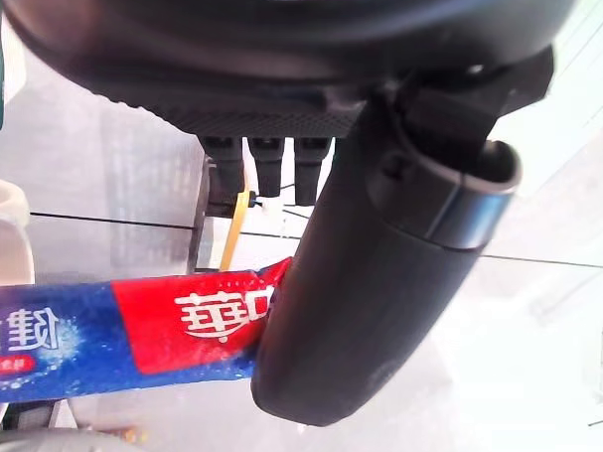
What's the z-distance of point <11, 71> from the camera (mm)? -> 305 mm
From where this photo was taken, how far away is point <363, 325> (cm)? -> 6.4 cm
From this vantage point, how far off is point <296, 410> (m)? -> 0.089 m
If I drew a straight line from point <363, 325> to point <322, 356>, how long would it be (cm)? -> 1.6 cm
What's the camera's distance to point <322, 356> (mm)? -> 73 mm
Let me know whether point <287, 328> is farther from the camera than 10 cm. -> no
